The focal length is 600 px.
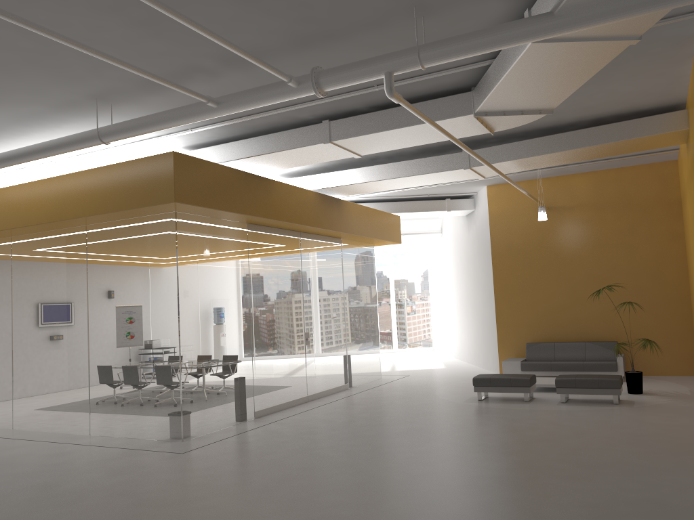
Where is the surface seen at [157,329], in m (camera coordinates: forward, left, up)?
(8.75, 2.76, -1.01)

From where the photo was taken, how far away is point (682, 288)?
490 inches

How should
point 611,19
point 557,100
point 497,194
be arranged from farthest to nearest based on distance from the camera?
point 497,194 > point 557,100 > point 611,19

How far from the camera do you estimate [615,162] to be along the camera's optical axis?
12.5 m

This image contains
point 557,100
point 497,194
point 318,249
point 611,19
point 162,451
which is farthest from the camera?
point 497,194

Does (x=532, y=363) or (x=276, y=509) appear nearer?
(x=276, y=509)

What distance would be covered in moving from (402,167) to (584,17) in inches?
234

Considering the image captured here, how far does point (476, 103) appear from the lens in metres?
7.41

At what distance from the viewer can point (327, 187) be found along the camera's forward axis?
1142 centimetres

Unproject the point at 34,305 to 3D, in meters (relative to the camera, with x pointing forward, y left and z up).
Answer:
(10.03, 5.21, -0.76)

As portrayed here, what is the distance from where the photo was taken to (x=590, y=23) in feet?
16.0

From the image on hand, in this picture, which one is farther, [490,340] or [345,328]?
[490,340]

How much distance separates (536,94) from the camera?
272 inches

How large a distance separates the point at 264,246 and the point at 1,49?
5.41 metres

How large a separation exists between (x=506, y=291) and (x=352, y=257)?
3724 millimetres

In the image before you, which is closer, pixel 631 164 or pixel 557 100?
pixel 557 100

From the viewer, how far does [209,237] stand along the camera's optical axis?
367 inches

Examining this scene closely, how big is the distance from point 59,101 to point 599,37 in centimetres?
620

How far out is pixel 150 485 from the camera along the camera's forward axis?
636 cm

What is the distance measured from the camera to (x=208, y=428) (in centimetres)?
896

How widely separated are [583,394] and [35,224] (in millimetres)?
9133

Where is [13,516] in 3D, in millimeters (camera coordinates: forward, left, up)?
(5585, 3095, -2384)

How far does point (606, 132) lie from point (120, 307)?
7.88 m
